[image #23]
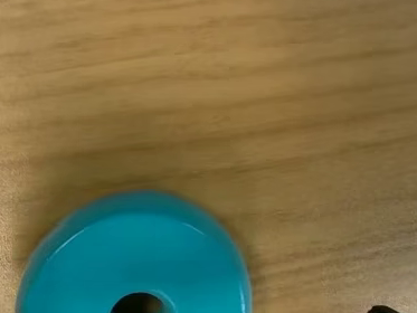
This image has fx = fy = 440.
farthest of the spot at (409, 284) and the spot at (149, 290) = spot at (409, 284)
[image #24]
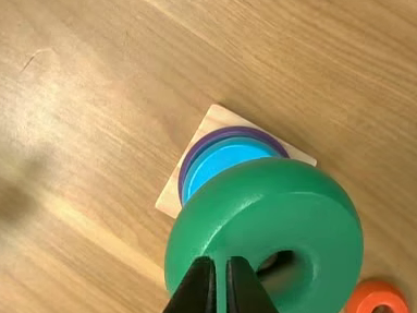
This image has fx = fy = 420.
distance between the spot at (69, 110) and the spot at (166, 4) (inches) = 4.1
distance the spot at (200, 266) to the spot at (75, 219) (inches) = 9.8
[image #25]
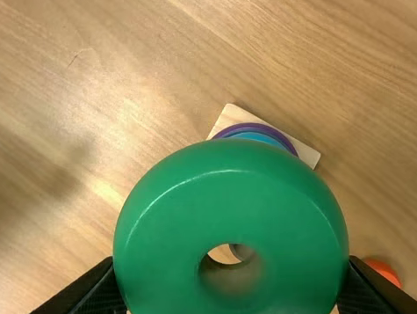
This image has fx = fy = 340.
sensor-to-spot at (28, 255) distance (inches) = 12.1
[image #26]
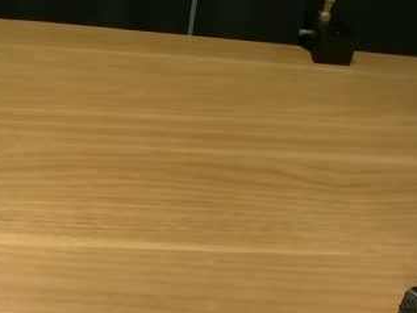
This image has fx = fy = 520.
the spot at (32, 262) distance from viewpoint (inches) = 11.3
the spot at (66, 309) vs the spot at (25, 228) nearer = spot at (66, 309)
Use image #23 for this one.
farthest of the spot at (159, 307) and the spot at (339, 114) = spot at (339, 114)
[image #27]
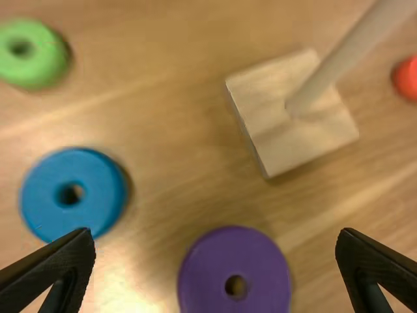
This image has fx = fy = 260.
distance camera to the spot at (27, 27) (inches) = 7.5
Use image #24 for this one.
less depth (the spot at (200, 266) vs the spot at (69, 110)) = spot at (200, 266)
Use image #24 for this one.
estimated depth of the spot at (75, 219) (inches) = 12.4
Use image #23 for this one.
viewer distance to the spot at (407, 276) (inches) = 5.7
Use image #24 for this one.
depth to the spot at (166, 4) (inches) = 12.0
